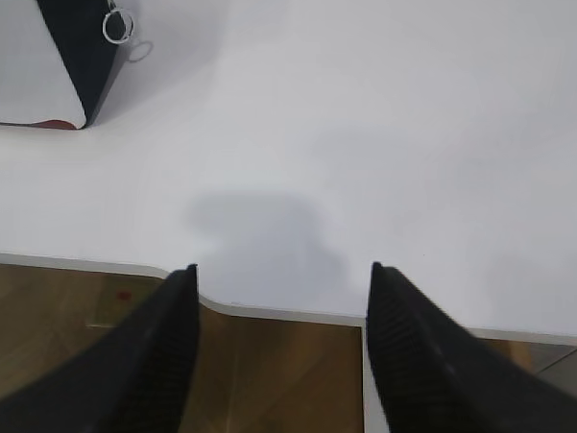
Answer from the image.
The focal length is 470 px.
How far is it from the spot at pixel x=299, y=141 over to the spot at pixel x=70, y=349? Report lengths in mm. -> Around 917 millimetres
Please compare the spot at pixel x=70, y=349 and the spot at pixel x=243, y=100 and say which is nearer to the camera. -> The spot at pixel x=243, y=100
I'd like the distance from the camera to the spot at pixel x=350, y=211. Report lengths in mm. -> Around 375 millimetres
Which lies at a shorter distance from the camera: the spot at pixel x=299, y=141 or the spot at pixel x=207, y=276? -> The spot at pixel x=207, y=276
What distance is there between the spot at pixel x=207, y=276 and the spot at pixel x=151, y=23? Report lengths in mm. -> Around 301 millimetres
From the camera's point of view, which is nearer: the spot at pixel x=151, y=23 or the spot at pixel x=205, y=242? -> The spot at pixel x=205, y=242
